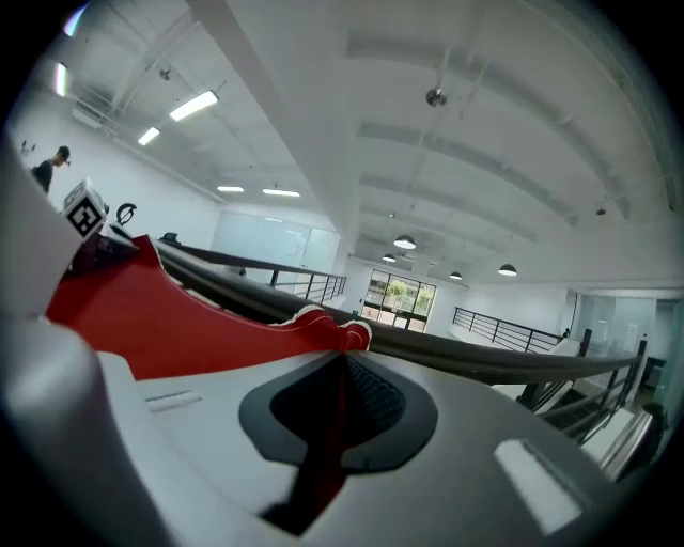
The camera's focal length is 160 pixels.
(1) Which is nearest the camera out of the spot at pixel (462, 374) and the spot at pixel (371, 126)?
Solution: spot at pixel (462, 374)
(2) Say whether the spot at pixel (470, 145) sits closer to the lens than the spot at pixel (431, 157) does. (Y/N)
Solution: Y.
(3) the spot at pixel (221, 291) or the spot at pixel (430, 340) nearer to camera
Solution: spot at pixel (430, 340)
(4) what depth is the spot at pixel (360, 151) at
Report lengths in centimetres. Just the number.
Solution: 285
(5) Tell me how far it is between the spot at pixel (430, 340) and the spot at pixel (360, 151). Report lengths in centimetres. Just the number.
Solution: 367
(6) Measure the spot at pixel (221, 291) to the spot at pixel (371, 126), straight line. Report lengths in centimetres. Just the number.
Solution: 331
